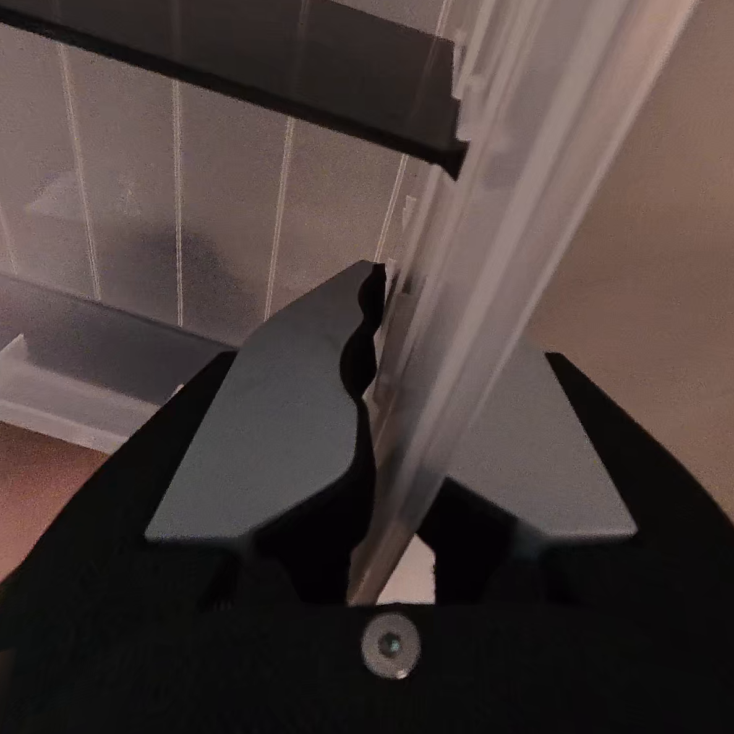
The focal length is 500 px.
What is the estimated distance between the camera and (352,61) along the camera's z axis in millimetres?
89

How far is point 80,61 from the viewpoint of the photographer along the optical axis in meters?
0.137

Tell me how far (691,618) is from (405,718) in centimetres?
3.4

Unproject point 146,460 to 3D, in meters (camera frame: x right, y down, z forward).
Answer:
(-0.032, 0.013, 0.080)

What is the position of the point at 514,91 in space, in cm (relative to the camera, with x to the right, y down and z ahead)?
(1.8, -3.3, 5.4)

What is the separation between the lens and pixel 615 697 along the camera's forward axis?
0.050 metres

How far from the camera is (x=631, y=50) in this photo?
3.7 centimetres

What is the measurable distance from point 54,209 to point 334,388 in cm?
14.8

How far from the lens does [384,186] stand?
0.144 metres

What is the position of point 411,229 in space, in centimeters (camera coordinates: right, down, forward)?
(1.3, -3.9, 13.5)

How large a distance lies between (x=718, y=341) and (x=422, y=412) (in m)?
0.199

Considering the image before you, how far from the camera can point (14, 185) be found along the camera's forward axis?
0.172 metres

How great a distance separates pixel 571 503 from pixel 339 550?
3.5cm

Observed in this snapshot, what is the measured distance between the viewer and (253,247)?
170mm

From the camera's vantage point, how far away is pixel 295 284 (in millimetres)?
178

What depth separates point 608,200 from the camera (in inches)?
7.67
